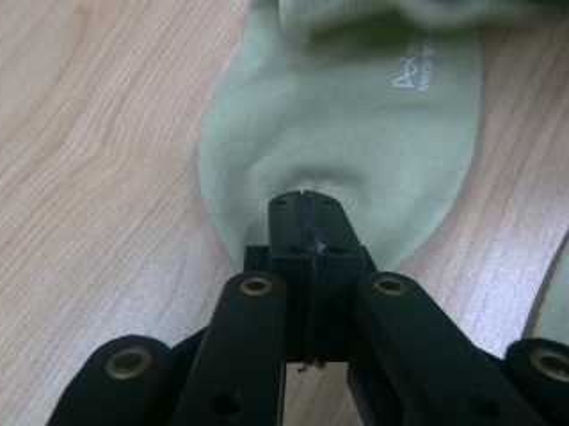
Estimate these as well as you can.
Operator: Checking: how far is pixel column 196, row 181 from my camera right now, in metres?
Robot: 0.123
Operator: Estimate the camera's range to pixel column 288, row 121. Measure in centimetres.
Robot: 10.8
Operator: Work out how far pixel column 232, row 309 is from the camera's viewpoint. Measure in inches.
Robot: 2.5
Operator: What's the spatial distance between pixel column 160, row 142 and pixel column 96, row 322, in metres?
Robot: 0.060
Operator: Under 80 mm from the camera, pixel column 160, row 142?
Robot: Nope.
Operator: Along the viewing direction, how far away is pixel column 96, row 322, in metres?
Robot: 0.111
